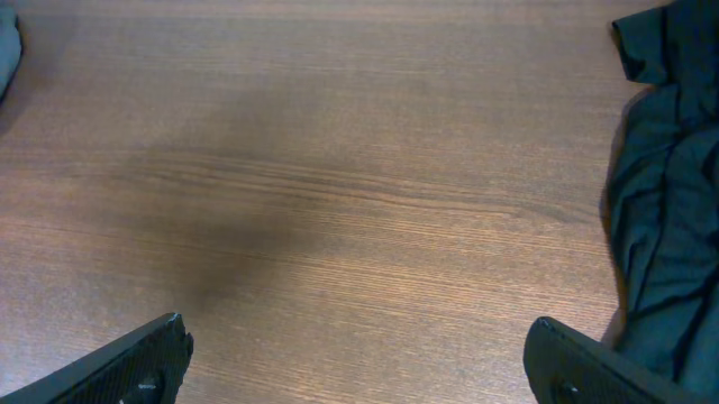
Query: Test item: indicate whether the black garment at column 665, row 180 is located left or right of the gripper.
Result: Right.
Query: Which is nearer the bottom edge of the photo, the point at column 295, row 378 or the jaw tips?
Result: The point at column 295, row 378 is closer to the bottom edge than the jaw tips.
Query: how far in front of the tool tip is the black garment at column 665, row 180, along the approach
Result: The black garment at column 665, row 180 is 24 cm ahead.
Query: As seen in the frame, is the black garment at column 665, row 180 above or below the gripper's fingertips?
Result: The black garment at column 665, row 180 appears above the gripper's fingertips in the frame.
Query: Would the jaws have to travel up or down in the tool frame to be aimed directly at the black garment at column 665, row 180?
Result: It's down.
